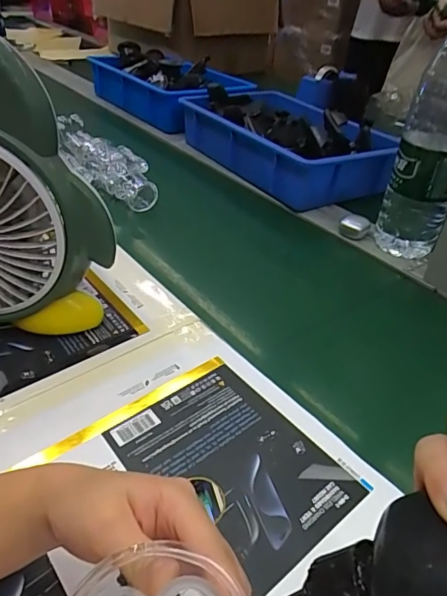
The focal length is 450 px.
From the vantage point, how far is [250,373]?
1.525ft

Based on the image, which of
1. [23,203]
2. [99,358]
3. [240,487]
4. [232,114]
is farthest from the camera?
[232,114]

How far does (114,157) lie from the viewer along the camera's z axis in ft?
2.527

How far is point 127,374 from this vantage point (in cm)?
45.6

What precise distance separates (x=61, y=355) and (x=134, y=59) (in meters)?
0.951

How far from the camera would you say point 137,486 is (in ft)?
0.762

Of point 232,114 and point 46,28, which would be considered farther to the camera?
point 46,28

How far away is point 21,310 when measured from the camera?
1.550 ft

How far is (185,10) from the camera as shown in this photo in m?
1.343

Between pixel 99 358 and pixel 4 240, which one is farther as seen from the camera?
pixel 99 358

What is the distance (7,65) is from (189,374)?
12.41 inches

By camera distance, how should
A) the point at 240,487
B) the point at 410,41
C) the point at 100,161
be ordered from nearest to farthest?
1. the point at 240,487
2. the point at 100,161
3. the point at 410,41

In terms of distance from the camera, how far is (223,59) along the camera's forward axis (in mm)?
1413

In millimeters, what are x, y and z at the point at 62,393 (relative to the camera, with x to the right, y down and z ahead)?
(-154, 91, 434)

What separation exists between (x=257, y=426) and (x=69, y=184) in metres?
0.285

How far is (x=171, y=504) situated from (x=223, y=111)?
0.801 meters

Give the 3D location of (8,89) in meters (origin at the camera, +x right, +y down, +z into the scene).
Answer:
(-0.178, -0.172, 0.375)

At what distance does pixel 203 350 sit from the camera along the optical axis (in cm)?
48.5

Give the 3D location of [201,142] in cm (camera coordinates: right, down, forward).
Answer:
(-4.5, -32.4, 94.5)

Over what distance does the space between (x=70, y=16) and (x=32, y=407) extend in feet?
8.162

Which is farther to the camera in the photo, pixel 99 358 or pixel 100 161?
pixel 100 161

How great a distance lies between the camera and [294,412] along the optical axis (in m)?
0.423

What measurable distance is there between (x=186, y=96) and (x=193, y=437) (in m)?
0.785
